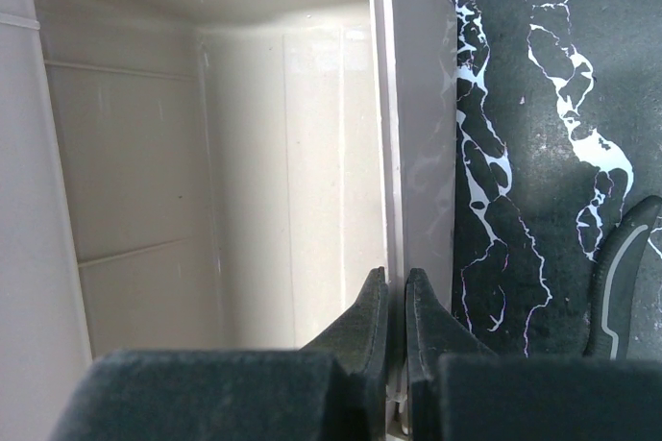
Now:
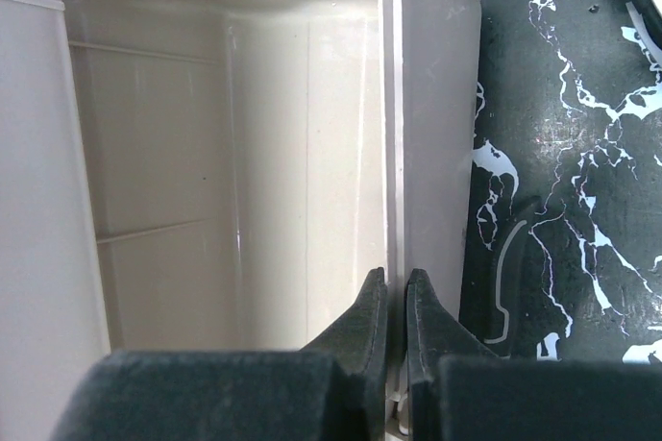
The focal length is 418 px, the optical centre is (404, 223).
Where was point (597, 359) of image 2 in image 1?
on the gripper
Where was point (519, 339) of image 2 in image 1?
hidden
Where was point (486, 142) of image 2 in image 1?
[593, 131]
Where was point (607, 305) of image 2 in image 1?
out of view
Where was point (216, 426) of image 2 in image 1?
on the gripper
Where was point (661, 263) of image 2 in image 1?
out of view
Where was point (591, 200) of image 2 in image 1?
out of view
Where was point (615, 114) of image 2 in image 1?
out of view
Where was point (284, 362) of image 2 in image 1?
on the gripper
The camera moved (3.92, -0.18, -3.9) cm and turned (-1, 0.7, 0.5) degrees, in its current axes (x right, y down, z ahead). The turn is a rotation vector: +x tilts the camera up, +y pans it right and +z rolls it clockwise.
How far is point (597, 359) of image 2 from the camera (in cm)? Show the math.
Same point in image 1: it moves with the camera, so can't triangulate
Depth: about 3.3 cm
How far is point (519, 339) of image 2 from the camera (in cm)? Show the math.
Same point in image 1: hidden, so can't triangulate
Depth: about 24.7 cm
